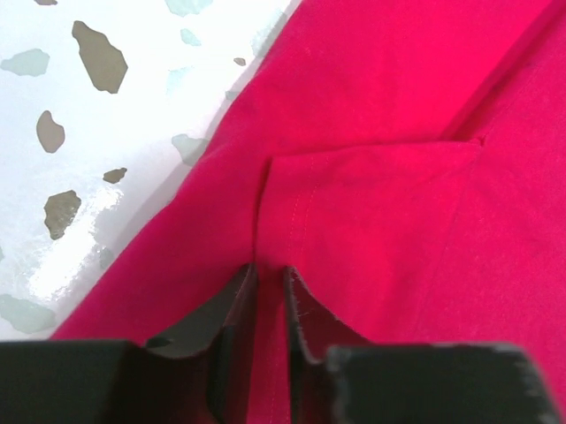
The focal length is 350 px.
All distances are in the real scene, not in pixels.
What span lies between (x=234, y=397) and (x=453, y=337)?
157mm

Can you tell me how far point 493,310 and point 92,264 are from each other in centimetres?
21.1

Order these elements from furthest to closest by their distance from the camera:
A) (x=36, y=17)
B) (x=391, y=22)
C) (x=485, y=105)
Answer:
(x=485, y=105) → (x=391, y=22) → (x=36, y=17)

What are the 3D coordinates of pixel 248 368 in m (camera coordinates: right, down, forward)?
(-0.013, 0.050, 0.111)

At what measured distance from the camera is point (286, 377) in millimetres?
160

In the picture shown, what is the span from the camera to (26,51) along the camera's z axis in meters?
0.116

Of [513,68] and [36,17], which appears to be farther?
[513,68]

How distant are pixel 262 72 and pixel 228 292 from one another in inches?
3.32

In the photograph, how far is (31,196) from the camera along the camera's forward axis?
12.4 cm

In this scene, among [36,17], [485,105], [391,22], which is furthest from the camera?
[485,105]

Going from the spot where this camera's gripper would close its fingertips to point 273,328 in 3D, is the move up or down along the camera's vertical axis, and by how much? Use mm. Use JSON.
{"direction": "down", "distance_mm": 26}

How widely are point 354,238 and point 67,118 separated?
12.5 centimetres

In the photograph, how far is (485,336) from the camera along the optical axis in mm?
202

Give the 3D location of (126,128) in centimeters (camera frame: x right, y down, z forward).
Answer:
(-6.1, -3.3, 12.9)

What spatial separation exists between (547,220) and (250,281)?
7.29 inches

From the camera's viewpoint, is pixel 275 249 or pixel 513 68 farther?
pixel 513 68

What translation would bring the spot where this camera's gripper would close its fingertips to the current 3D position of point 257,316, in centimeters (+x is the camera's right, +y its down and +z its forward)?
(-0.5, 2.0, 0.1)

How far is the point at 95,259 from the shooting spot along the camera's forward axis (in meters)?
0.133

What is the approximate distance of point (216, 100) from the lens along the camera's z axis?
13.7cm

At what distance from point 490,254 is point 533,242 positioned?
1.28 inches

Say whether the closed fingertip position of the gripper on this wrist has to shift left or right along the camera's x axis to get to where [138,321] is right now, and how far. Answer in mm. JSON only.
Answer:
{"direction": "left", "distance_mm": 50}

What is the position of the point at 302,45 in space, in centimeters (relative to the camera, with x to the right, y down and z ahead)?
(0.6, -6.7, 13.6)

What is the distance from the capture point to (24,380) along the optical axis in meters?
0.031

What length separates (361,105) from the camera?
0.491ft

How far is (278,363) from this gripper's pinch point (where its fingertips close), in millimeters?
45

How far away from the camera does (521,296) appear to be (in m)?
0.205

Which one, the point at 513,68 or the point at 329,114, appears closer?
the point at 329,114
